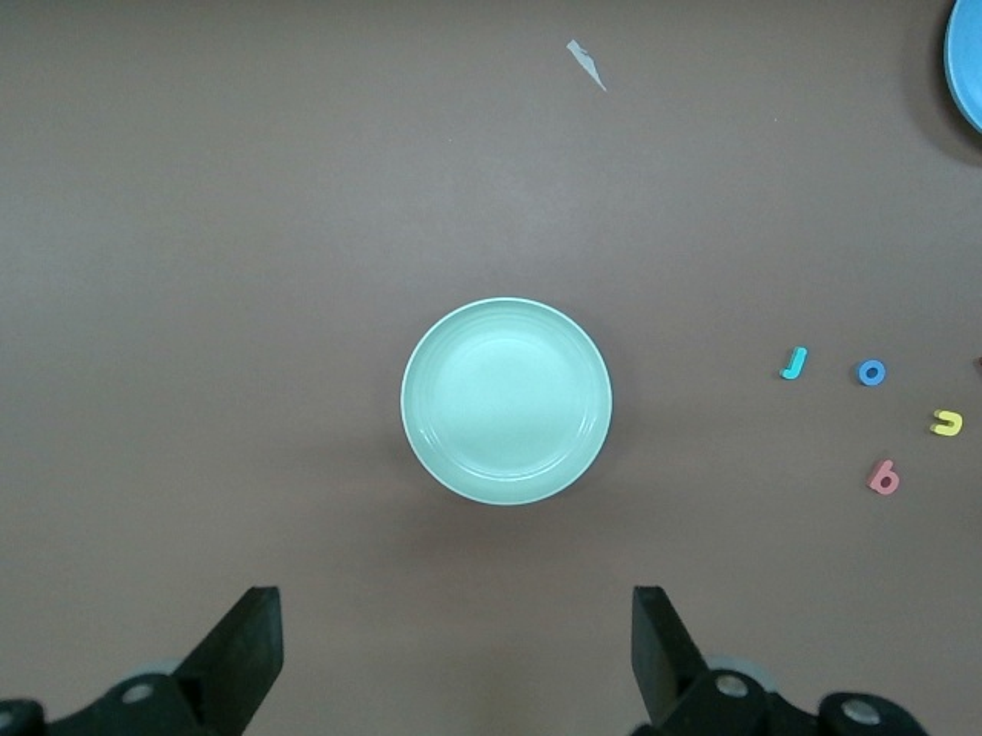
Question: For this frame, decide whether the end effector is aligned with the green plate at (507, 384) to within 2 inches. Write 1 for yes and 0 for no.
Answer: 1

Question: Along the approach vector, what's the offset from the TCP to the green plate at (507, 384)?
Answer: Roughly 41.6 centimeters.

